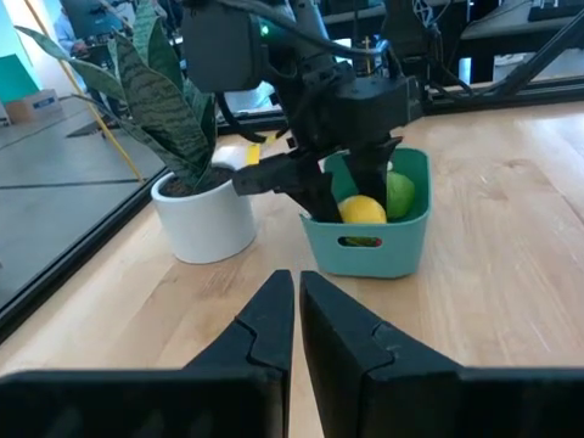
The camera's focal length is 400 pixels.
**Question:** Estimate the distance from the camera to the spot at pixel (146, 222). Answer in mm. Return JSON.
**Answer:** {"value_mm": 495}

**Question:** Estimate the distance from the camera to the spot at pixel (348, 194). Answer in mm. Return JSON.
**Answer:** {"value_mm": 414}

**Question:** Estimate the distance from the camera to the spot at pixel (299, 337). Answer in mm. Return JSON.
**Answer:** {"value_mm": 291}

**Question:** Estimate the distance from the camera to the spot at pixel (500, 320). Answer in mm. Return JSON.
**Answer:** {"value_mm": 283}

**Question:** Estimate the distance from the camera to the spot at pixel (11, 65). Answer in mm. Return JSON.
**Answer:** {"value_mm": 4836}

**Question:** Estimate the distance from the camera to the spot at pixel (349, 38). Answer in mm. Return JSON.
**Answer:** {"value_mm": 1094}

